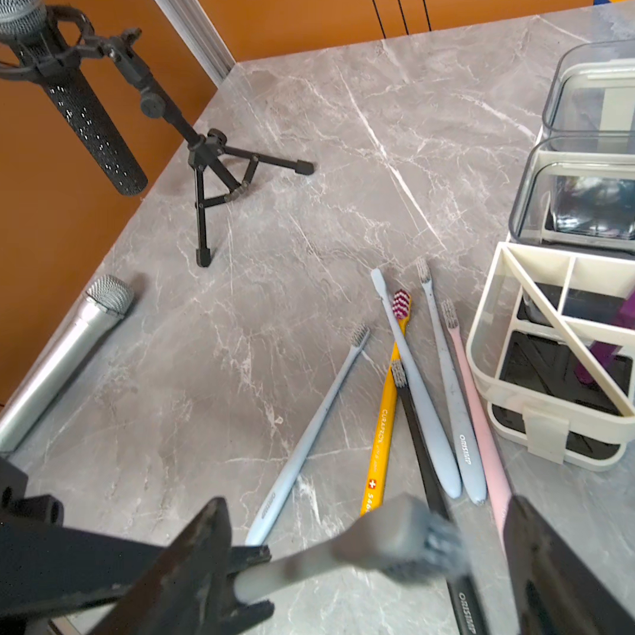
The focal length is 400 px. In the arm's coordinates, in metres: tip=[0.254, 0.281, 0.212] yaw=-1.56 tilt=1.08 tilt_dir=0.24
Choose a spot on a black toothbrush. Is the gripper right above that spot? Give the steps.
Black toothbrush: pixel (464, 594)
Spot straight below the gripper: (490, 551)
Gap right in the image ≈ -0.017 m
Gap up in the image ≈ -0.020 m
Image right, in the arm's axes = (cos(yaw), sin(yaw)) = (cos(-1.56), sin(-1.56)) = (0.011, -1.000)
Image up, in the arm's axes = (-sin(yaw), cos(yaw)) = (1.000, 0.011)
Move = gap right × image right + gap up × image up = -0.017 × (0.011, -1.000) + (-0.020) × (1.000, 0.011) = (-0.020, 0.017) m
Goal = tip + move = (0.254, 0.281) + (-0.020, 0.017) = (0.234, 0.298) m
Distance to move = √((-0.020)² + 0.017²) = 0.026 m
Lined up (within 0.02 m)? 0.026 ≥ 0.02, so no
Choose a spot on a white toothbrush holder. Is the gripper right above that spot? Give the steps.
White toothbrush holder: pixel (570, 416)
Spot straight below the gripper: (490, 551)
Gap right in the image ≈ 0.055 m
Gap up in the image ≈ 0.043 m
Image right, in the arm's axes = (cos(yaw), sin(yaw)) = (cos(-1.56), sin(-1.56)) = (0.011, -1.000)
Image up, in the arm's axes = (-sin(yaw), cos(yaw)) = (1.000, 0.011)
Move = gap right × image right + gap up × image up = 0.055 × (0.011, -1.000) + 0.043 × (1.000, 0.011) = (0.044, -0.055) m
Goal = tip + move = (0.254, 0.281) + (0.044, -0.055) = (0.298, 0.226) m
Distance to move = √(0.044² + (-0.055)²) = 0.070 m
Lined up (within 0.02 m)? 0.070 ≥ 0.02, so no
